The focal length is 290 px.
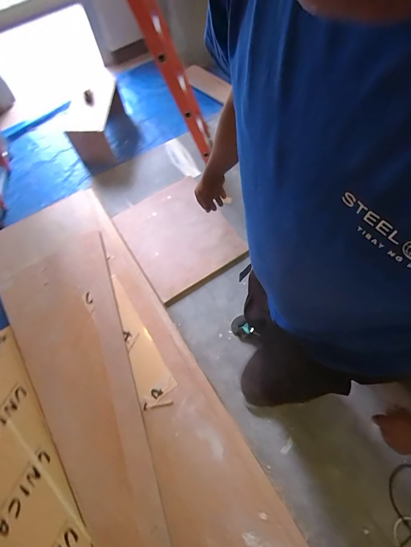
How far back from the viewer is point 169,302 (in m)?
1.431

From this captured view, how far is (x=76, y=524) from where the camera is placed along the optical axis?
1.089 m

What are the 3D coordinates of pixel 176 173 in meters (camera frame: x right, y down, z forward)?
(-0.173, -0.604, 1.749)

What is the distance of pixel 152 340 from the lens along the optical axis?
4.314ft

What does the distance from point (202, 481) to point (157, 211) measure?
1.312 m

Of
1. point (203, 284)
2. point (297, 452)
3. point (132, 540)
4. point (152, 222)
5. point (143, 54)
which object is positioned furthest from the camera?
point (143, 54)

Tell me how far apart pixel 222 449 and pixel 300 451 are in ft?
1.065

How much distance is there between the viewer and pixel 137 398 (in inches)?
49.11

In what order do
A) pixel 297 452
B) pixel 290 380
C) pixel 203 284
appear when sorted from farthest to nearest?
pixel 203 284
pixel 297 452
pixel 290 380

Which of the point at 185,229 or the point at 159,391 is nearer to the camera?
the point at 159,391

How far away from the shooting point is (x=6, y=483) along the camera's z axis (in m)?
1.222

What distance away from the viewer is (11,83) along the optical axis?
183.9cm

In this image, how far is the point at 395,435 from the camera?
52.4cm

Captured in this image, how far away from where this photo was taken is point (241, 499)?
43.28 inches

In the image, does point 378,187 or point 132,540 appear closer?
point 378,187

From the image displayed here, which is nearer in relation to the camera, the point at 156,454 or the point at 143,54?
the point at 156,454

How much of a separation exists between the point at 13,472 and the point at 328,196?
1.662 meters

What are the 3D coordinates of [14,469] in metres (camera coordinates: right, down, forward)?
(-0.830, 0.853, 1.254)

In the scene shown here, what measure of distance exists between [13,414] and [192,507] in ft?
2.763

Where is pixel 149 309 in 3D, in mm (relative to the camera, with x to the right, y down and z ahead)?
(-269, 175, 1393)

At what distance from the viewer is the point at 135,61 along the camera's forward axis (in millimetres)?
2017

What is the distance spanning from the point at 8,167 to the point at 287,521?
224.5 cm

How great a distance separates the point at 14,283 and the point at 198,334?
0.943 m
